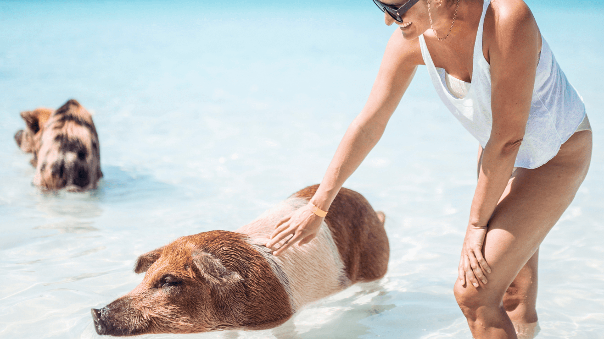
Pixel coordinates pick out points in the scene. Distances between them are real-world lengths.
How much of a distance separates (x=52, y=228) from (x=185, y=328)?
104 inches

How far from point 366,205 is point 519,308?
113cm

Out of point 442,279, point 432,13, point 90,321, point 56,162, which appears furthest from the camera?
point 56,162

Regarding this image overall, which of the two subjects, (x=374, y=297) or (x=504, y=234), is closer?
(x=504, y=234)

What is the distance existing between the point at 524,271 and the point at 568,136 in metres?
0.90

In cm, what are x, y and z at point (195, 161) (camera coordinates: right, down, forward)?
(-133, -11, 746)

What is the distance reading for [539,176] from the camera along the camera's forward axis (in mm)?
2921

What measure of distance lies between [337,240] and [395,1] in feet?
5.30

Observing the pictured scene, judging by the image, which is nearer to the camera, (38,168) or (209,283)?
(209,283)

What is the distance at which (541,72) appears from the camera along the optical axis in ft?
9.13

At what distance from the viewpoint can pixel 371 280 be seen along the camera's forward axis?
400 centimetres

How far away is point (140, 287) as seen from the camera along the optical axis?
10.3 feet

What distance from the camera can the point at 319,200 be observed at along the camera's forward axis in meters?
3.25

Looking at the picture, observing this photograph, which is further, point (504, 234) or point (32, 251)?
point (32, 251)

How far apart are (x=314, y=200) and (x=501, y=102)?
114cm

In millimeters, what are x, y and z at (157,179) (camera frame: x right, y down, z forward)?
(-1623, 115, 6715)

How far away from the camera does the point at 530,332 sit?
357cm

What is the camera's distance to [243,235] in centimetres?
342

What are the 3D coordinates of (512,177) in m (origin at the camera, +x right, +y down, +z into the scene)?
(1.10, 0.04, 3.11)

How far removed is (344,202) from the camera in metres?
3.85

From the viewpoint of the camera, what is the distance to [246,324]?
318cm

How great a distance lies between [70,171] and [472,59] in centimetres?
453

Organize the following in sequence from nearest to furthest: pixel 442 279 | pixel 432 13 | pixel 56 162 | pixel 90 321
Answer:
pixel 432 13
pixel 90 321
pixel 442 279
pixel 56 162
